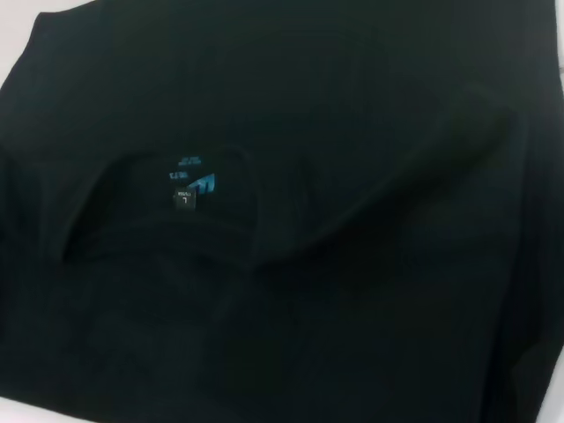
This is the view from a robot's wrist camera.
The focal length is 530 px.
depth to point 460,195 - 0.277m.
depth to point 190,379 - 0.281m.
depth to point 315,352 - 0.261m.
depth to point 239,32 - 0.452m.
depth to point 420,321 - 0.248m.
